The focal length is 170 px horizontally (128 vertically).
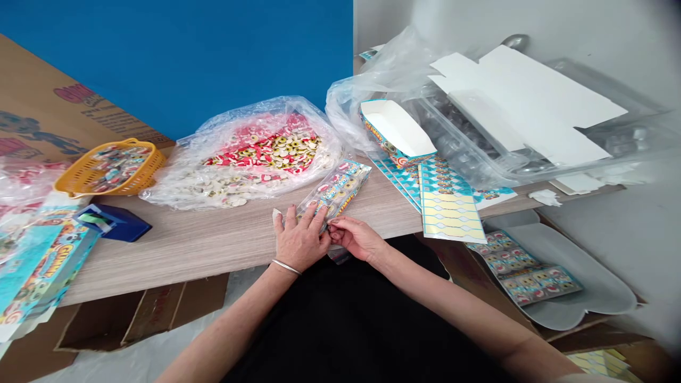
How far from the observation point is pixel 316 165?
45.9cm

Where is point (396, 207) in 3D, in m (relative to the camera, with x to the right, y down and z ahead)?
(0.153, 0.053, 0.416)

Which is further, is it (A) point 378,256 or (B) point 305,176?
(B) point 305,176

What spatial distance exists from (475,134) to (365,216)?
0.377 metres

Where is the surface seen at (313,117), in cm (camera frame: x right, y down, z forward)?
(-5.8, -25.9, 44.1)

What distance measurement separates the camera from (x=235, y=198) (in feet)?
1.493

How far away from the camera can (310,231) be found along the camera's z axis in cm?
31.5

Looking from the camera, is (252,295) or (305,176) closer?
(252,295)

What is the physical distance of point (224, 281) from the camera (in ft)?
3.133

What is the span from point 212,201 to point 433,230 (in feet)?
1.874

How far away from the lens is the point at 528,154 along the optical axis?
0.339 metres

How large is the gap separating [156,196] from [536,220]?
3.757ft

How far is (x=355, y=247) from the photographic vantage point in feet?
1.092

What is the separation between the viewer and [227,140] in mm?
490

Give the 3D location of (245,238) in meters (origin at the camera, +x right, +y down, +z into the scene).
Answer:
(-0.222, 0.155, 0.409)

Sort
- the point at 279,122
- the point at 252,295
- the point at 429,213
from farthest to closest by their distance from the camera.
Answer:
the point at 279,122 > the point at 429,213 > the point at 252,295

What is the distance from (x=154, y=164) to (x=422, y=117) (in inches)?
31.81

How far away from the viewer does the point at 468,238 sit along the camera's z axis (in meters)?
0.353

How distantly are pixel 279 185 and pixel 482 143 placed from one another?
52.2 cm

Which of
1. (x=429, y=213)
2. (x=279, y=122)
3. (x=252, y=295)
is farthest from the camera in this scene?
(x=279, y=122)

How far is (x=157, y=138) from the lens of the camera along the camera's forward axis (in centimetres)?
57.6

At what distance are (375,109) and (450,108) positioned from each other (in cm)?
20.6
